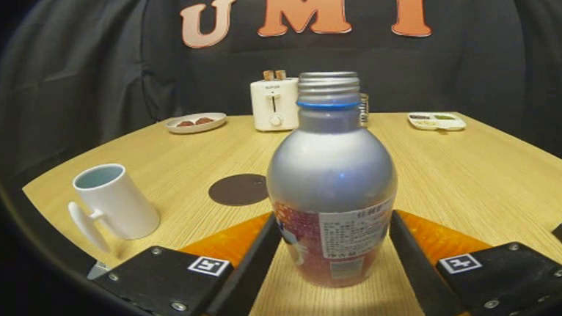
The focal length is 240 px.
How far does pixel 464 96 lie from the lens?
2.242ft

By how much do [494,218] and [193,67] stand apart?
1180mm

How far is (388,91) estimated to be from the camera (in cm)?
78.4

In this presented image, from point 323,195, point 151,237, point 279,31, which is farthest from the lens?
point 279,31

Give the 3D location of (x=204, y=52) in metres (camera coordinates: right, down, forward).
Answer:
(-0.374, -0.524, 0.932)

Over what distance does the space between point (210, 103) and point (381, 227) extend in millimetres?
1035

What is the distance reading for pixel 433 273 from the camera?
0.225 feet

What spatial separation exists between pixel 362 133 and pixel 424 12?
92.3 centimetres

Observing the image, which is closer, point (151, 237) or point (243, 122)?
point (151, 237)

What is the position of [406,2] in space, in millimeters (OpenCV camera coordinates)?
(448, -673, 608)

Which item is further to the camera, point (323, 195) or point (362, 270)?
point (362, 270)

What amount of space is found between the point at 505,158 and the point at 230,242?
498 millimetres

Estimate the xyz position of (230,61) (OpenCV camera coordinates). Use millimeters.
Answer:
(-236, -460, 917)

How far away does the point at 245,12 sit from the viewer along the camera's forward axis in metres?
0.809

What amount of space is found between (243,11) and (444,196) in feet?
3.362

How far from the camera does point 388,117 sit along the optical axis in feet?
2.342

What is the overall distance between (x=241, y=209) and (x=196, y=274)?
0.788 feet

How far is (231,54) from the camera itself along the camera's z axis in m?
0.903

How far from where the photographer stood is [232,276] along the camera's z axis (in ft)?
0.283

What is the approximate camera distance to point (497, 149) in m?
0.351

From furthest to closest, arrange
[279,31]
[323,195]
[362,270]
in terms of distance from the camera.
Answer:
1. [279,31]
2. [362,270]
3. [323,195]

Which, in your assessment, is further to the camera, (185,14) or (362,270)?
(185,14)

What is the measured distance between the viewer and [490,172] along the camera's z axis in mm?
280
